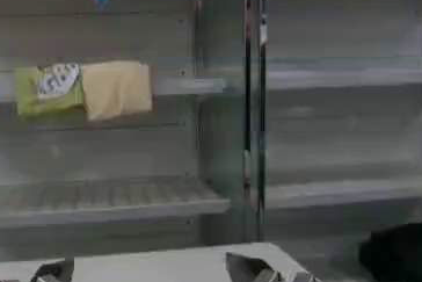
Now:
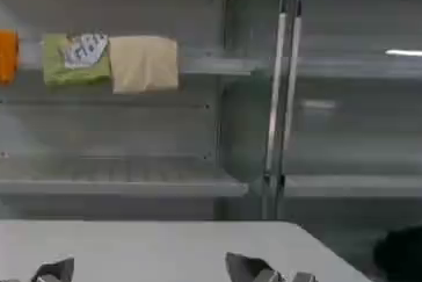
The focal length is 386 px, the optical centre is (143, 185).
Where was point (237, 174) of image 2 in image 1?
[218, 190]
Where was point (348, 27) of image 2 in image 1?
[314, 37]
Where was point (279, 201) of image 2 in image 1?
[261, 214]
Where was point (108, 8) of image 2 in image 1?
[79, 35]
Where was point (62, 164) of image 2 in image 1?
[43, 193]
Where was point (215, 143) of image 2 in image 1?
[195, 159]
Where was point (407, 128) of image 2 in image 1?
[380, 130]
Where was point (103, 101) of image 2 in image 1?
[80, 127]
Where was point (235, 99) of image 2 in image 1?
[211, 115]
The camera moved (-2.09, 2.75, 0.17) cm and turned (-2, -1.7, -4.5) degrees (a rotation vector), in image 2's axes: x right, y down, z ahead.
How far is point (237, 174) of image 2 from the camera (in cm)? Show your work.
In image 1: (218, 190)
Lens distortion: small
Without the rotation = (218, 190) rotated by (2, 1.7, 4.5) degrees = (230, 183)
Parallax in y = 183 − 174 = 9 px, too small to triangulate
Depth ≈ 134.2 cm
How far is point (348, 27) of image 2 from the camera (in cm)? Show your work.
In image 1: (314, 37)
Lens distortion: small
Without the rotation = (314, 37) rotated by (2, 1.7, 4.5) degrees = (342, 34)
Parallax in y = 34 − 27 = 7 px, too small to triangulate
Depth ≈ 143.2 cm
